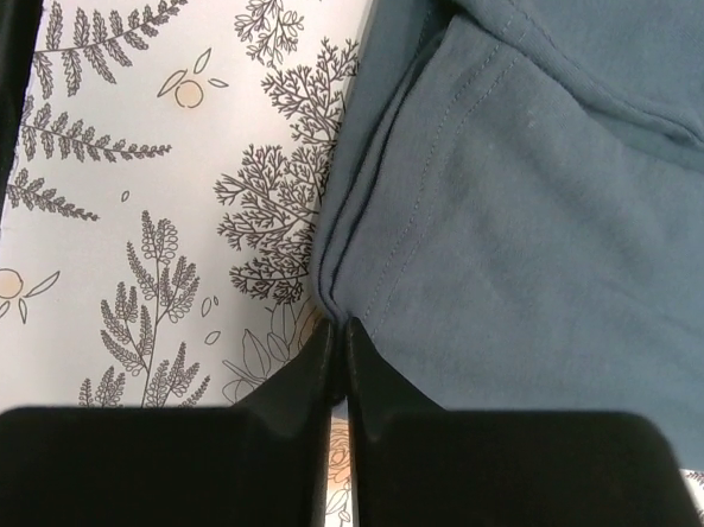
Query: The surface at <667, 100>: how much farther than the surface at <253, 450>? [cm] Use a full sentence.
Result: The camera's distance to the surface at <667, 100> is greater than its distance to the surface at <253, 450> by 12.3 centimetres.
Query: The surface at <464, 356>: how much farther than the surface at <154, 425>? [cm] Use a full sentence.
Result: The camera's distance to the surface at <464, 356> is greater than its distance to the surface at <154, 425> by 12.8 centimetres.
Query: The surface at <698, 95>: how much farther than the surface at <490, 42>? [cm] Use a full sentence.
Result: The camera's distance to the surface at <698, 95> is greater than its distance to the surface at <490, 42> by 2.4 centimetres.
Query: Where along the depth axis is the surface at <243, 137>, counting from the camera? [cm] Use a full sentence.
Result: The z-distance from the camera to the surface at <243, 137> is 13.3 centimetres.
